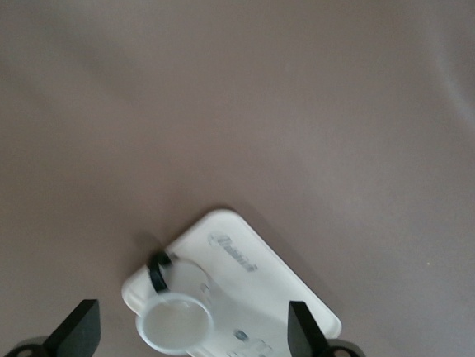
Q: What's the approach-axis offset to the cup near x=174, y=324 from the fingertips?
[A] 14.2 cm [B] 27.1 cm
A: [B] 27.1 cm
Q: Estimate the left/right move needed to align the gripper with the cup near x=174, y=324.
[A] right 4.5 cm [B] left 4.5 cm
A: [B] left 4.5 cm
